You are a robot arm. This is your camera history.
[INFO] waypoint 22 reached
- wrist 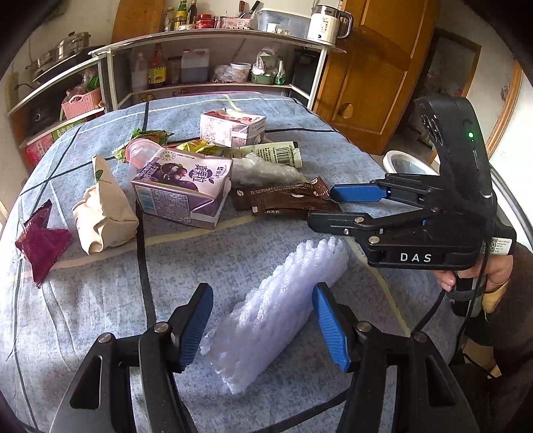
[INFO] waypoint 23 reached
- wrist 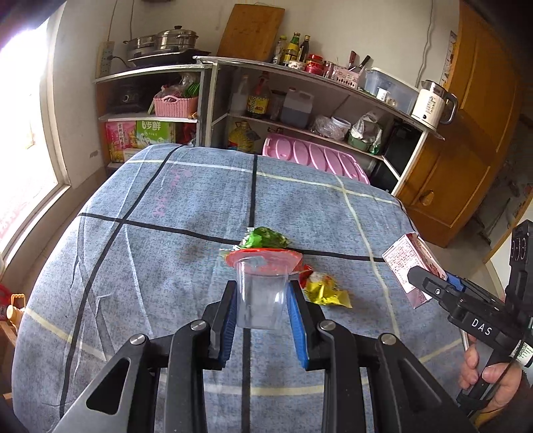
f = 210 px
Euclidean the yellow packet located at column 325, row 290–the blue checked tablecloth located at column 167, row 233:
18 cm.
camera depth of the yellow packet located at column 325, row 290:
17 cm.
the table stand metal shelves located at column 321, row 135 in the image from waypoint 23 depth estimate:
104 cm.
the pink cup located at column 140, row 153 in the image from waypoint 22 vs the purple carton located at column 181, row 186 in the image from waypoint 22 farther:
The pink cup.
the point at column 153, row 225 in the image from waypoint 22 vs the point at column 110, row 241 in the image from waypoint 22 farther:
The point at column 153, row 225 in the image from waypoint 22.
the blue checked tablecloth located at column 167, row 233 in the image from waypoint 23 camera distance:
22 cm.
